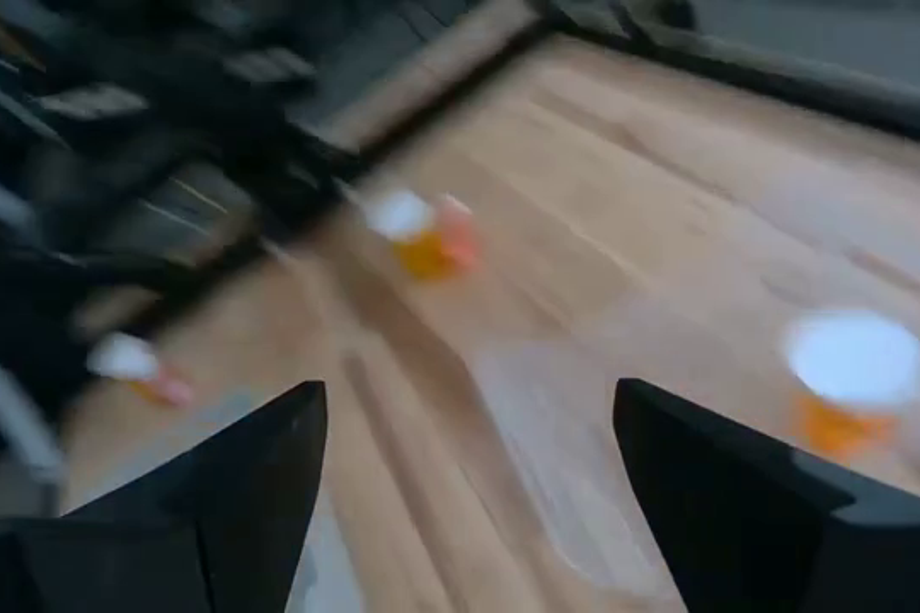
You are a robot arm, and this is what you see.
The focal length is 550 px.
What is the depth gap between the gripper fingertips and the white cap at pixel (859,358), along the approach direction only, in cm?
11.2 centimetres
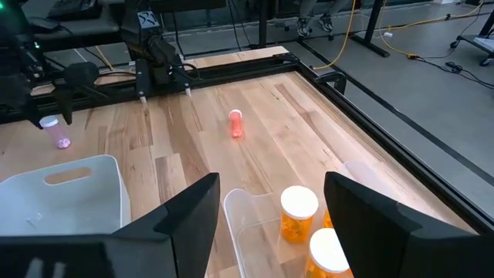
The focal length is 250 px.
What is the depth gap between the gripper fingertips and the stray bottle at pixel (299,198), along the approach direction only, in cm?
16.4 centimetres
